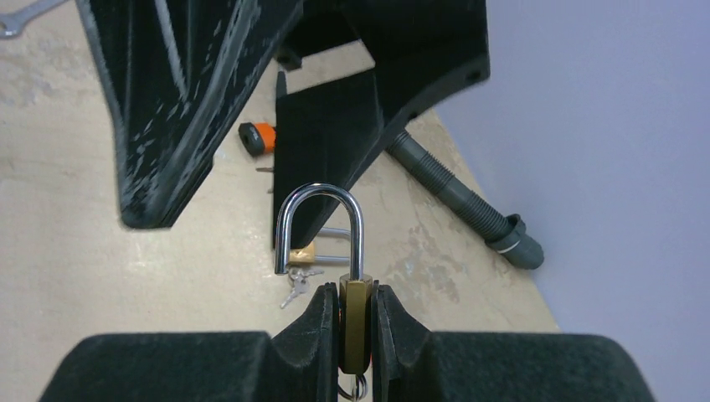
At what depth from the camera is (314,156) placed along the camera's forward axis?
6.30 inches

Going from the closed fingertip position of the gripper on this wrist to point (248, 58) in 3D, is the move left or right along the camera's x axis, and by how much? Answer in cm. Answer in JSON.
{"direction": "left", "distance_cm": 2.6}

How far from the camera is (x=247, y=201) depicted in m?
0.45

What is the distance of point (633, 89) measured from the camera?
479 millimetres

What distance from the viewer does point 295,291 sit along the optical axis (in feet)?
1.38

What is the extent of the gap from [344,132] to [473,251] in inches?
19.13

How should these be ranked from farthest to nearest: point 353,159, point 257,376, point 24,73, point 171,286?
1. point 24,73
2. point 171,286
3. point 353,159
4. point 257,376

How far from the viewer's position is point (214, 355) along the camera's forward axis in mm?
32

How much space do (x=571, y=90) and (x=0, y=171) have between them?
71.0cm

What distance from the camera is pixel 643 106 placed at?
473mm

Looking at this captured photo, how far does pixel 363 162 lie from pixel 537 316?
54.8cm

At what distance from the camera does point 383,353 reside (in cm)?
7.3

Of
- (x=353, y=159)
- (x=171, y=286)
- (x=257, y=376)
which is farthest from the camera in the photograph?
(x=171, y=286)

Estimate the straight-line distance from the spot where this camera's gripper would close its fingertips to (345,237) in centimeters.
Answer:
34.6

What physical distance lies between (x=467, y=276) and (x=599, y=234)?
201 millimetres

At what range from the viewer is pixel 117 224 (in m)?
0.37

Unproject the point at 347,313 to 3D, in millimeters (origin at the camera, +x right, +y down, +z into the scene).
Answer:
(-5, 35, 118)

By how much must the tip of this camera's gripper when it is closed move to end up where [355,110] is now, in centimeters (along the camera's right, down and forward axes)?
(0.0, -7.7, 1.1)

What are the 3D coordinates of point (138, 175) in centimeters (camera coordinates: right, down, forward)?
(-5.7, -0.8, 9.3)

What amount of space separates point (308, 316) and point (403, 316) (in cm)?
2.6

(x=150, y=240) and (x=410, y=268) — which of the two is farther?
(x=410, y=268)

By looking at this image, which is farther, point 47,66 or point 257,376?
point 47,66

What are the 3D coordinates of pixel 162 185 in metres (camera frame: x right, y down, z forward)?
(-0.050, -0.005, 0.091)

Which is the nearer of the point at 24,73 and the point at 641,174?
the point at 24,73

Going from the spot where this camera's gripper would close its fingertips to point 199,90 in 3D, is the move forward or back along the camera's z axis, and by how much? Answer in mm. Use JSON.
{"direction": "back", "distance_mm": 55}

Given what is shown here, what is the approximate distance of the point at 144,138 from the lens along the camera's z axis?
0.308 feet

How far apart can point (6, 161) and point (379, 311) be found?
445 mm
